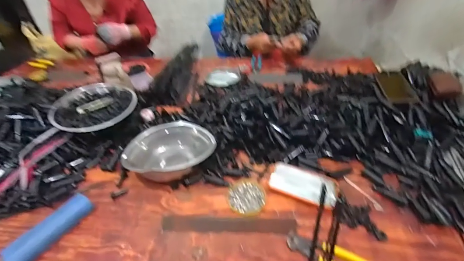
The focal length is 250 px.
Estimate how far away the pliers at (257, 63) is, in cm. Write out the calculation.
Edge pixels: (255, 55), (255, 72)
Physical span parallel to the image plane ≈ 7.4 cm
Apparent span = 72 - 55 = 17 px
Distance from the camera = focal length · physical span / apparent span = 250 · 7.4 / 17 = 108.8 cm
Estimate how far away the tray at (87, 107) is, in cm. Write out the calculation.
Edge pixels: (47, 118), (137, 97)
Physical span parallel to the image plane ≈ 27.2 cm
Apparent span = √((137 - 47)² + (118 - 97)²) = 92 px
Distance from the camera = focal length · physical span / apparent span = 250 · 27.2 / 92 = 73.9 cm
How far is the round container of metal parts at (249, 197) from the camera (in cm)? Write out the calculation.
Edge pixels: (227, 198), (266, 198)
Physical span parallel to the image plane ≈ 8.4 cm
Apparent span = 266 - 227 = 39 px
Distance from the camera = focal length · physical span / apparent span = 250 · 8.4 / 39 = 53.8 cm
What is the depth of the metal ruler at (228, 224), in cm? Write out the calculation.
Edge pixels: (161, 222), (297, 226)
Physical span parallel to the image plane ≈ 27.4 cm
Apparent span = √((297 - 161)² + (226 - 222)²) = 136 px
Distance from the camera = focal length · physical span / apparent span = 250 · 27.4 / 136 = 50.4 cm
